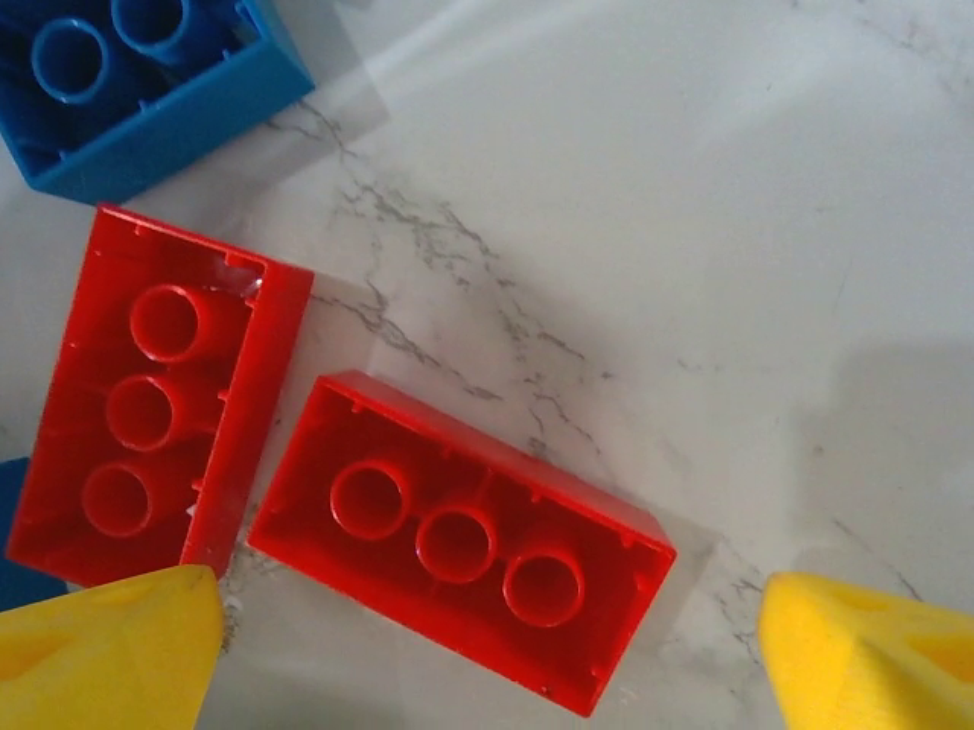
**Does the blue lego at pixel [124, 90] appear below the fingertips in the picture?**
no

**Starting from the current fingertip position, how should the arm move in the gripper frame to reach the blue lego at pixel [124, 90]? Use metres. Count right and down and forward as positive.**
-0.061, -0.073, 0.038

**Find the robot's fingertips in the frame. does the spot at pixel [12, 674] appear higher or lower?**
lower

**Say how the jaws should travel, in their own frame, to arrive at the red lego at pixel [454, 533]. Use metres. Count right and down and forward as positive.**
-0.006, -0.003, 0.012

